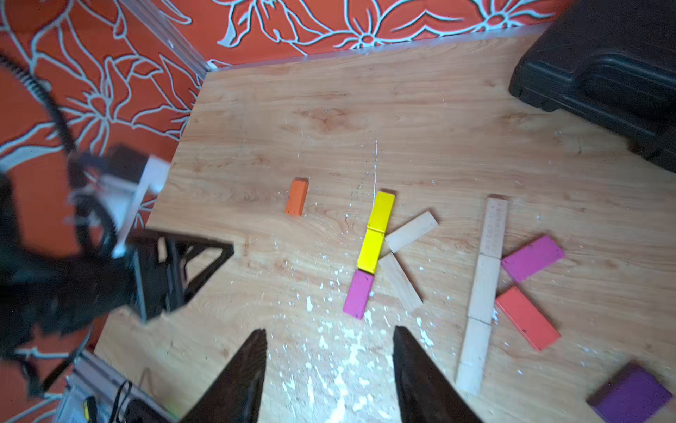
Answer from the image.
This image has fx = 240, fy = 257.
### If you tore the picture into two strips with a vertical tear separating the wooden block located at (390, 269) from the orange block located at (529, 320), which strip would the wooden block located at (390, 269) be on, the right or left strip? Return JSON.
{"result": "left"}

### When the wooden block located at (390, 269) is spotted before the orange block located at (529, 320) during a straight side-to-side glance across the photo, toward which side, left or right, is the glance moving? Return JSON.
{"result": "right"}

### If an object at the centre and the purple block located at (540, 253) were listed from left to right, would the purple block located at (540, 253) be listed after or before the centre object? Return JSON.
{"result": "after"}

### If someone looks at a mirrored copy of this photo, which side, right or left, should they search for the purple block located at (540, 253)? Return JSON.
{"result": "left"}

